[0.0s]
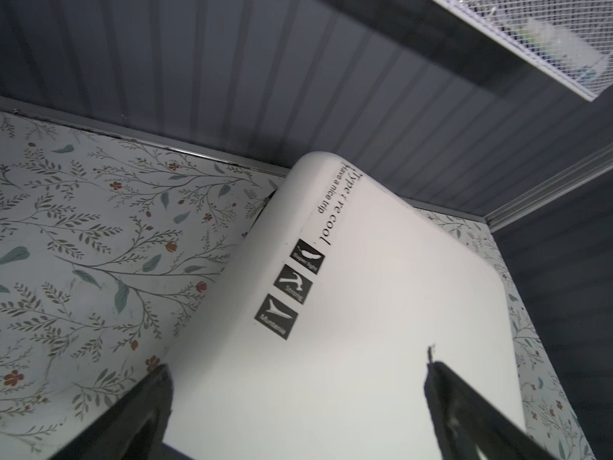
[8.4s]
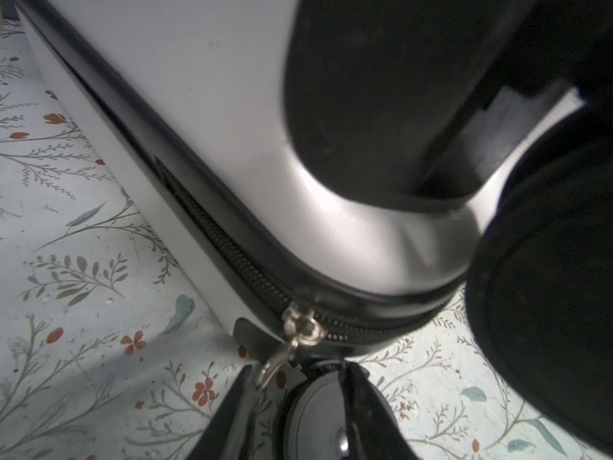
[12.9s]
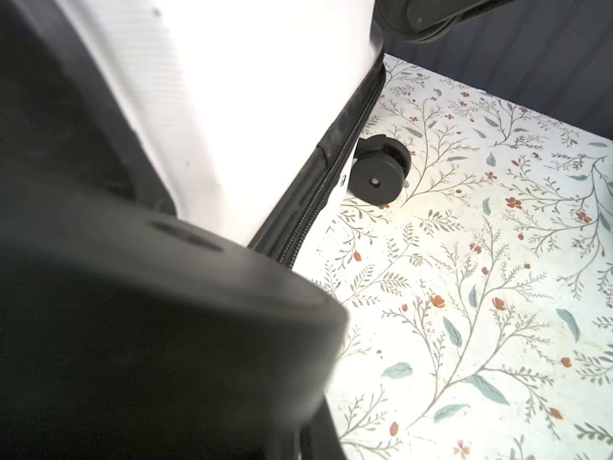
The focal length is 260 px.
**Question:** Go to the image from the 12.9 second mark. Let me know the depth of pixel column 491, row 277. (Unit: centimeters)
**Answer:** about 25.7 cm

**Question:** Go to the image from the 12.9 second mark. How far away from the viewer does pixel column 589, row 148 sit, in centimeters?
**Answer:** about 39.9 cm

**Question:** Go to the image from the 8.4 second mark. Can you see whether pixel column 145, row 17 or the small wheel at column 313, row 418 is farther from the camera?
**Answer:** the small wheel at column 313, row 418

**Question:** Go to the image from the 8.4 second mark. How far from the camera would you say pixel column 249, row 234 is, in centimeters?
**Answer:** about 7.4 cm

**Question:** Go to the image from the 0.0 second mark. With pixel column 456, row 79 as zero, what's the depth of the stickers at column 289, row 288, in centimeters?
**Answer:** about -24.1 cm

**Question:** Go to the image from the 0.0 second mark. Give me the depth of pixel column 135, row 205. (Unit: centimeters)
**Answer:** about 39.3 cm

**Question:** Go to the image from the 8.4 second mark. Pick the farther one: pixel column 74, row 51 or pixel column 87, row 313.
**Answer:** pixel column 87, row 313

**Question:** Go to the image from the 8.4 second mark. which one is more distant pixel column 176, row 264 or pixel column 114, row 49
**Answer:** pixel column 176, row 264

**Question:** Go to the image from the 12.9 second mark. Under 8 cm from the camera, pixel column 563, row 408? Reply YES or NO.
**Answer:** NO

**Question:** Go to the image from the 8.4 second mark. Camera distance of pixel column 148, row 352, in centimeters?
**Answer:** about 14.8 cm

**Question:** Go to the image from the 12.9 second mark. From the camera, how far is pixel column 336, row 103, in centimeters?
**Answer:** about 15.8 cm

